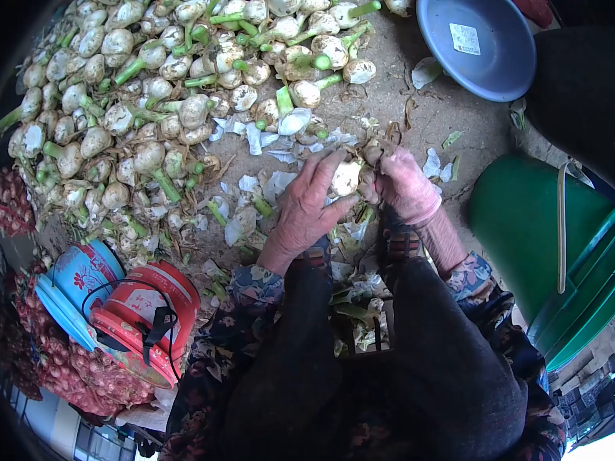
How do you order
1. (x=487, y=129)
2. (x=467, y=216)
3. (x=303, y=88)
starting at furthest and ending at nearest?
(x=467, y=216)
(x=487, y=129)
(x=303, y=88)

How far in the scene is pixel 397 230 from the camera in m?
0.409

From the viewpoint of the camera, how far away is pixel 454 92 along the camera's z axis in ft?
0.973

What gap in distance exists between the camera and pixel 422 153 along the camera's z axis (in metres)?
0.370

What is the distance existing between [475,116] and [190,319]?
0.752 m

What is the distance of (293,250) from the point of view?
0.937 feet

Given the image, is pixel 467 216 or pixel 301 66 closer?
pixel 301 66

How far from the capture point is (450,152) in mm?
361

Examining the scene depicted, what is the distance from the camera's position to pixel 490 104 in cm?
29.5

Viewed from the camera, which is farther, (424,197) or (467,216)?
(467,216)

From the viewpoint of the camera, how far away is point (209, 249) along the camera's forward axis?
1.629ft

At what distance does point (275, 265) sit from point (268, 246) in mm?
26

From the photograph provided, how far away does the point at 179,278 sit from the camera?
0.509 metres

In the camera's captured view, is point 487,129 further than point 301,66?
Yes

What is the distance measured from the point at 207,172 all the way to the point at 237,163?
0.062 metres

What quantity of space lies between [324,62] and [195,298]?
1.884ft

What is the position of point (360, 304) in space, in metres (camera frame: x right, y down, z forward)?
(0.128, 0.182, 0.549)

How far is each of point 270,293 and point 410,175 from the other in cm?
21.8

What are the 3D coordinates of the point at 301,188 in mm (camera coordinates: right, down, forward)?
(-7, -47, 264)

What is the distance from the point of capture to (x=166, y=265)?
50.1cm

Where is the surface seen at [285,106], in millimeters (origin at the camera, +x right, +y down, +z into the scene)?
(-35, -177, 304)

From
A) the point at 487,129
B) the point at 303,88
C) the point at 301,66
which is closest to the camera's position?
the point at 301,66

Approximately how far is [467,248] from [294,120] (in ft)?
1.550
